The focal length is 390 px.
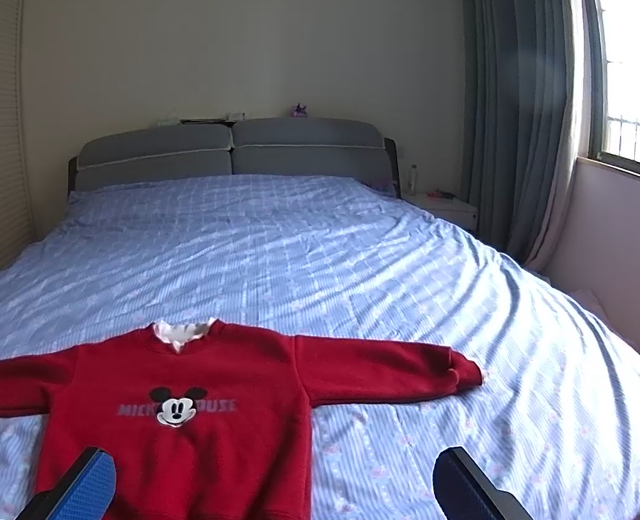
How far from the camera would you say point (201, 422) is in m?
0.448

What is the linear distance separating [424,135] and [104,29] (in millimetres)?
2208

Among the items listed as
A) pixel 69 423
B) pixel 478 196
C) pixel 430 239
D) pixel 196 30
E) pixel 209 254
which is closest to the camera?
pixel 69 423

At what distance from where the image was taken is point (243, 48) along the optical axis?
2120 mm

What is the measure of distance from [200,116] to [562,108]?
6.601ft

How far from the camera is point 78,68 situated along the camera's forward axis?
188.9 centimetres

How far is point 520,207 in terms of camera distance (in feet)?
6.219

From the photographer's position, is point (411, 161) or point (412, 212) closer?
point (412, 212)

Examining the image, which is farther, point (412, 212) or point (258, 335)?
point (412, 212)

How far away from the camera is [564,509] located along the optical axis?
34.1 cm

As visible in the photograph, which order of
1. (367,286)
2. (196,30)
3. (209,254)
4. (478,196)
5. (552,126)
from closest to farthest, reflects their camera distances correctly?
(367,286) < (209,254) < (552,126) < (196,30) < (478,196)

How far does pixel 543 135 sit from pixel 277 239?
1505mm

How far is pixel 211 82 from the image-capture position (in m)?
2.143

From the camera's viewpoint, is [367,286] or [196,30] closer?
[367,286]

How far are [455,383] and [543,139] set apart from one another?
1.693 meters

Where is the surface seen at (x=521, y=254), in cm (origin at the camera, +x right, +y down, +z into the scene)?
(112.8, -7.9, 194.9)

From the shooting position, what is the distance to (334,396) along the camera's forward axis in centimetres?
51.0

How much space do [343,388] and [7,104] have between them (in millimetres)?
2527

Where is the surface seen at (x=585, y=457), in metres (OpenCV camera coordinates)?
(0.407, 0.258, 0.413)

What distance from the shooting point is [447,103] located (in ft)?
8.095

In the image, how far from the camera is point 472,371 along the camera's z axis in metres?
0.545

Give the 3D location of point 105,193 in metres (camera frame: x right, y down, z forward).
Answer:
(-1.056, -0.376, 1.712)

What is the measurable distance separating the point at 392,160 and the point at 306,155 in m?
0.543
